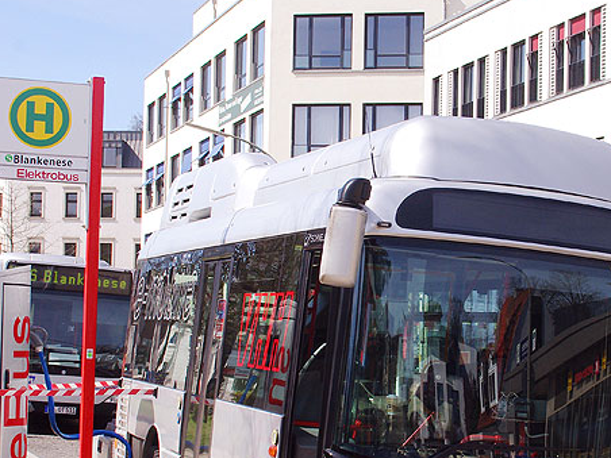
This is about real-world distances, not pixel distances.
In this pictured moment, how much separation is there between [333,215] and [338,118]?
50.2 meters

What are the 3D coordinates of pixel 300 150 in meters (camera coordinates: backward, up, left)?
(-58.05, 3.13, 0.18)

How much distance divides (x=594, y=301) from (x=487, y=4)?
3841 centimetres

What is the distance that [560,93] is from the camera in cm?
4126

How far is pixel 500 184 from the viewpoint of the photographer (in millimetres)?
8712

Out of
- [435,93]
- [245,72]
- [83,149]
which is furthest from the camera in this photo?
[245,72]

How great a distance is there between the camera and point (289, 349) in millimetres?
8855

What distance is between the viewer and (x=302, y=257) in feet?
29.4

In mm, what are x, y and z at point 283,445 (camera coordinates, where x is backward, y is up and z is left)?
(-8584, -1285, 132)

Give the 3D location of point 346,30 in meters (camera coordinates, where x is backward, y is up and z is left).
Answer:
(-57.51, 7.87, -1.64)

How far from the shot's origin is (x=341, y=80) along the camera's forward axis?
57496mm

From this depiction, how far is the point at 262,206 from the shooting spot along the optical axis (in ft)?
34.9

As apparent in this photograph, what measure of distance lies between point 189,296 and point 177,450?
1277mm

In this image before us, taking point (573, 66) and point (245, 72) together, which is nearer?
point (573, 66)

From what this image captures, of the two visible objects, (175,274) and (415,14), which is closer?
(175,274)

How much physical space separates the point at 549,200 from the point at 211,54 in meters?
59.7

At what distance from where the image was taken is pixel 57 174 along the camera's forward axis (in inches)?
415

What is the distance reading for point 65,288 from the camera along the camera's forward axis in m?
26.2

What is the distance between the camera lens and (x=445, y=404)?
7935 mm

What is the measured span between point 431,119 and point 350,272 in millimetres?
1685

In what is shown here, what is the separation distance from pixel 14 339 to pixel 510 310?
232 inches

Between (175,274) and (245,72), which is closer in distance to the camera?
(175,274)

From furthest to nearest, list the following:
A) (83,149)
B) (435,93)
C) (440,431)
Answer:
(435,93)
(83,149)
(440,431)
